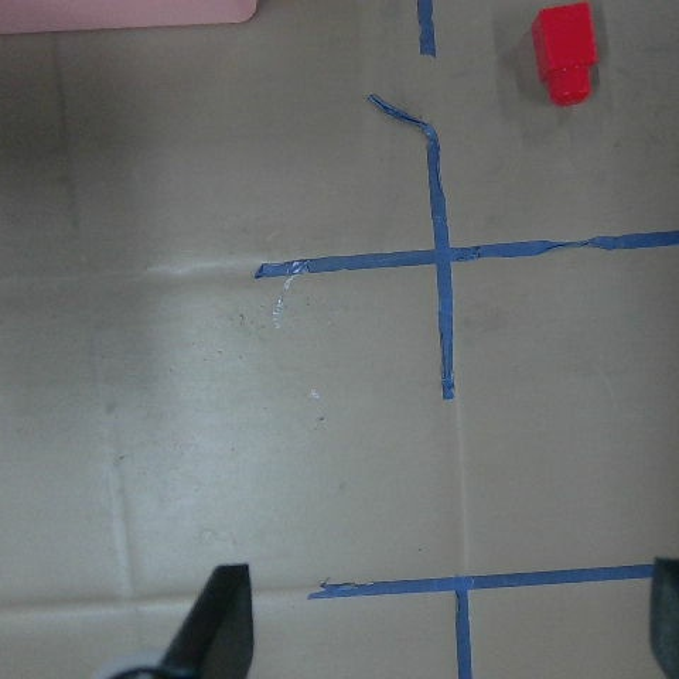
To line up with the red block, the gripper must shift right.
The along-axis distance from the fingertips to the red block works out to 28 cm.
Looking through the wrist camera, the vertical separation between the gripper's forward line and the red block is 22 cm up.
